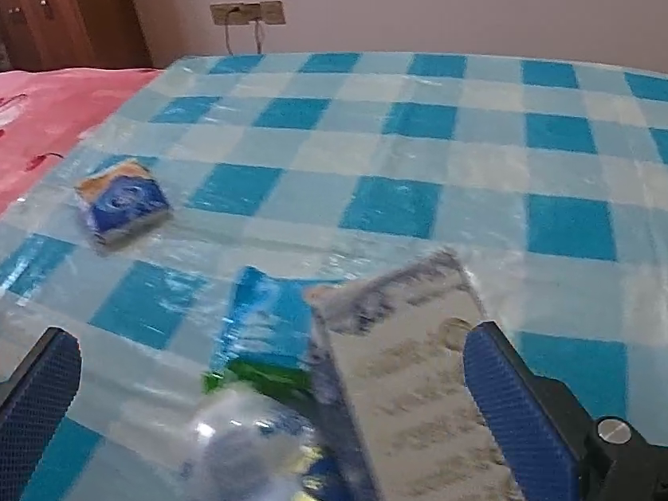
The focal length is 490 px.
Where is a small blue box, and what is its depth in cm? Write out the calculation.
Location: (126, 201)
Edges: (82, 221), (158, 184)
Apparent size = √((158 − 82)² + (221 − 184)²) = 85 px
Actual size ≈ 6.1 cm
Distance = focal length × actual size / apparent size = 490 × 6.1 / 85 = 35.2 cm
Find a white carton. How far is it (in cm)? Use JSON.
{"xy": [433, 434], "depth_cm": 13.8}
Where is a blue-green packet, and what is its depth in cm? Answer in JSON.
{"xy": [265, 330], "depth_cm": 20.7}
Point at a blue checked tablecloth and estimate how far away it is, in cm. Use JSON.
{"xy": [552, 219], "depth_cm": 26.4}
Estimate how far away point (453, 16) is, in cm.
137.9
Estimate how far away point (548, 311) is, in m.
0.21
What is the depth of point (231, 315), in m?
0.23
